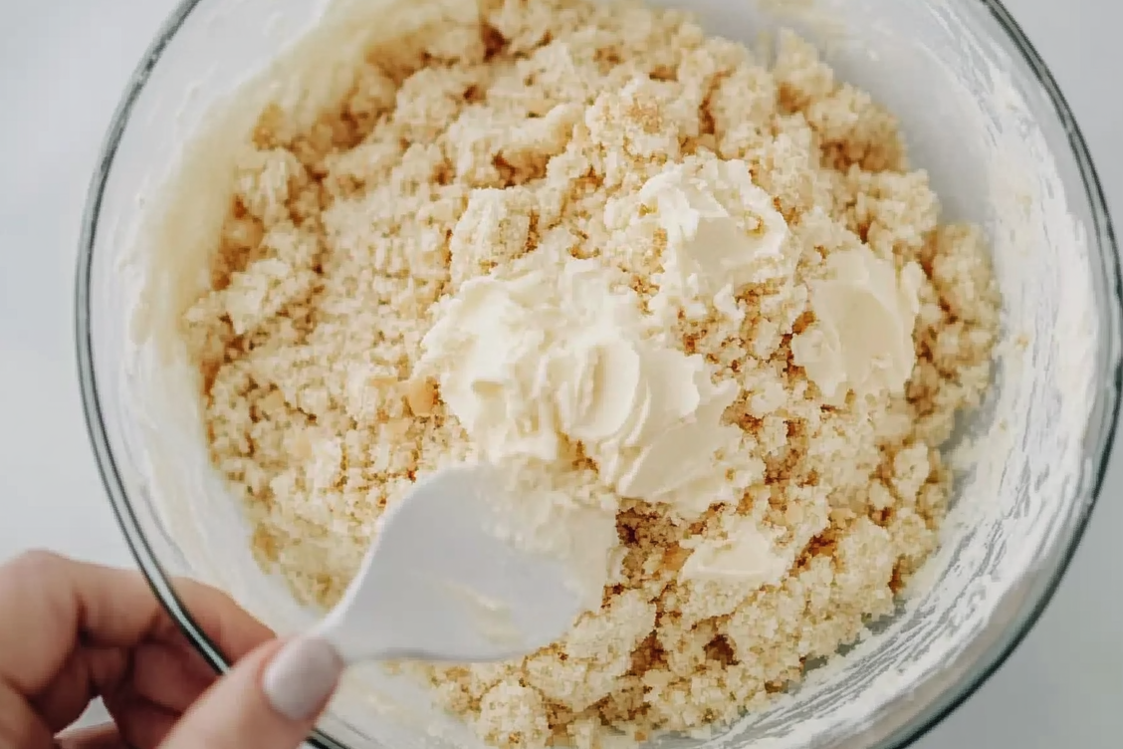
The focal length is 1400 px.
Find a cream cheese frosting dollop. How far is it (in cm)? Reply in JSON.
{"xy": [583, 384], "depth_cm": 32.9}
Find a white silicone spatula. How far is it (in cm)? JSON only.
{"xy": [450, 582], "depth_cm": 31.6}
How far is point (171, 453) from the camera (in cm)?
35.0
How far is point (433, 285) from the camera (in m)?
0.357
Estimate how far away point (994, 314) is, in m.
0.375
